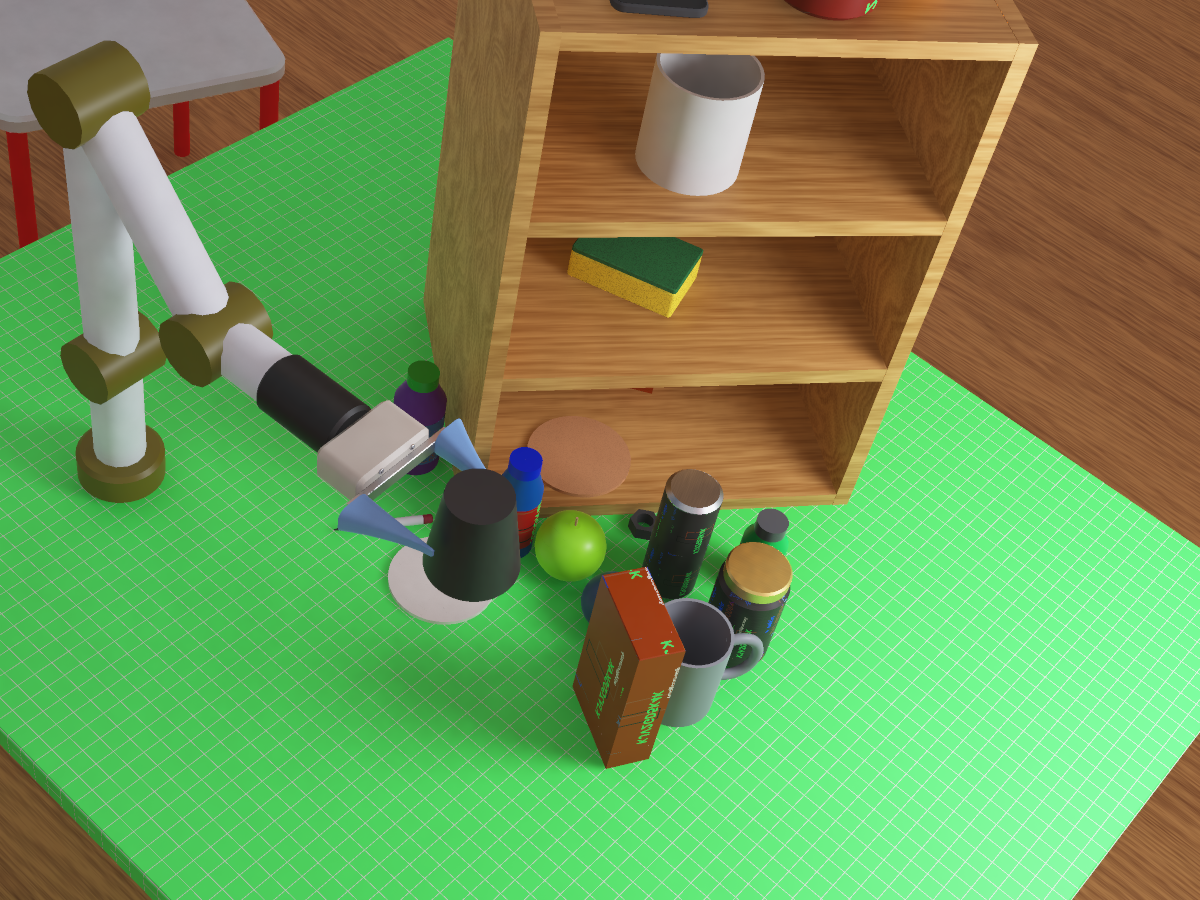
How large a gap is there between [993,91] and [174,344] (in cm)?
68.0

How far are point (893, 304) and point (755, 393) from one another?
262 millimetres

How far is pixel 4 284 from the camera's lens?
5.715 feet

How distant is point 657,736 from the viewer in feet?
4.94

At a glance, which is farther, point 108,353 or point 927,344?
point 927,344

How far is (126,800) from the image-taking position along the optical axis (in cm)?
138.2

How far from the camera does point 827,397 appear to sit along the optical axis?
1725 millimetres

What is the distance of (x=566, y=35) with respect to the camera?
1231 millimetres

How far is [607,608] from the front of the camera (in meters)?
1.41

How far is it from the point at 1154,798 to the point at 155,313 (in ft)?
5.22

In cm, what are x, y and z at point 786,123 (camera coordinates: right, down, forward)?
(16.4, -28.8, 150.4)

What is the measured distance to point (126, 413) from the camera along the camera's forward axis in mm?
1515

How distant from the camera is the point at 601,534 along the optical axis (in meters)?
1.58

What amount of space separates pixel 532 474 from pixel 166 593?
1.124 ft

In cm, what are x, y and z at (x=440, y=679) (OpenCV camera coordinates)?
(-14.1, 20.3, 150.8)

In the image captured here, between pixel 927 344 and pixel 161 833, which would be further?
pixel 927 344

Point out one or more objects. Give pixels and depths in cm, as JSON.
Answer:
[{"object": "coaster", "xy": [581, 456], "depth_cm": 168.5}, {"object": "jar", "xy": [752, 593], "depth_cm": 148.5}]

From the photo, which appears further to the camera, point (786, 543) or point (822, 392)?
point (822, 392)
